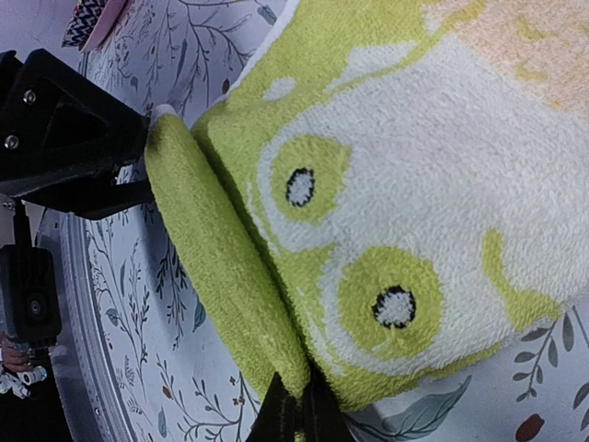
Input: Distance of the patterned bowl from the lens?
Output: 0.313 meters
